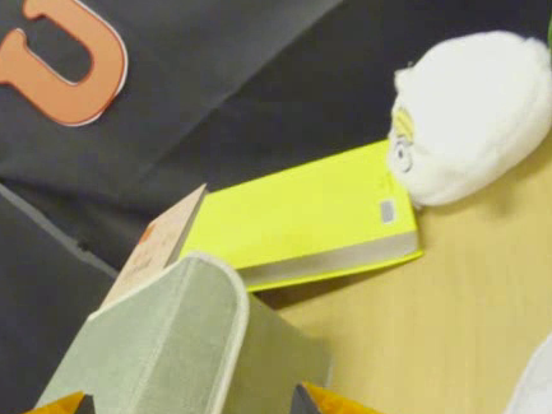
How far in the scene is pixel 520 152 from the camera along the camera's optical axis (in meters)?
0.30

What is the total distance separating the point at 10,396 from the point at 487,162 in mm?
972

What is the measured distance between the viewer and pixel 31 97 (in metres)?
0.69

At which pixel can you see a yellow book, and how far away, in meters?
(310, 217), 0.445 meters

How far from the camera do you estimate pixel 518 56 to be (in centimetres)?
29.7

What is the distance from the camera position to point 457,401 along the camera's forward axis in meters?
0.24

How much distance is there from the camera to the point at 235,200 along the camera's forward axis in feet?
1.78

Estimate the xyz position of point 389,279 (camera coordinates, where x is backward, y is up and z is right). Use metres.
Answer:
(-0.397, -0.081, 0.116)

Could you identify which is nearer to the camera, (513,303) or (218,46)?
(513,303)

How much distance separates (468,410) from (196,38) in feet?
2.09

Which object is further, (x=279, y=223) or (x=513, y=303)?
(x=279, y=223)

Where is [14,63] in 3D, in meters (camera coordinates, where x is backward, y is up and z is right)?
(-0.639, 0.338, -0.491)

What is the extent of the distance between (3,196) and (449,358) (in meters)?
0.97

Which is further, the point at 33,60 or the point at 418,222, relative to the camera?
the point at 33,60

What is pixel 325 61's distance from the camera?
581 millimetres

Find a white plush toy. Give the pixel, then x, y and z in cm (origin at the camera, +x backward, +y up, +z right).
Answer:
(471, 116), at (-31.5, 8.8, 17.0)

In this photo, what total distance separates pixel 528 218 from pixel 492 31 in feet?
1.15

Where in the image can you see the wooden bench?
(550,265)

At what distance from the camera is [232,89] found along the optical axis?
2.098 feet

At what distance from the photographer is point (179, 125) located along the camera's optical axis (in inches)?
27.41
